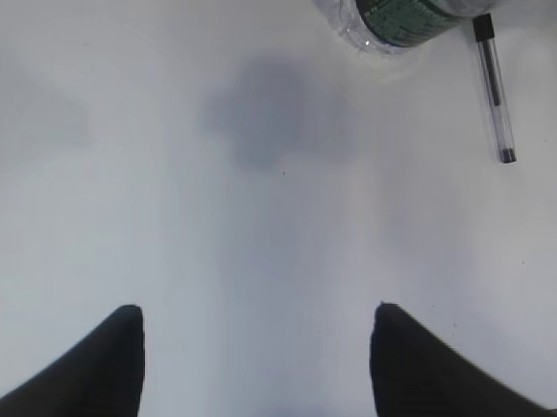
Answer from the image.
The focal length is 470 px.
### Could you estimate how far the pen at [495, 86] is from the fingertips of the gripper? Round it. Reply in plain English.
Something like 29 cm.

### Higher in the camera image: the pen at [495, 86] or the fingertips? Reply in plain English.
The pen at [495, 86] is higher in the camera image.

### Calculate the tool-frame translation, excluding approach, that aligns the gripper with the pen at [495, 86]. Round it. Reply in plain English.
Move 16 cm to the right and 4 cm up.

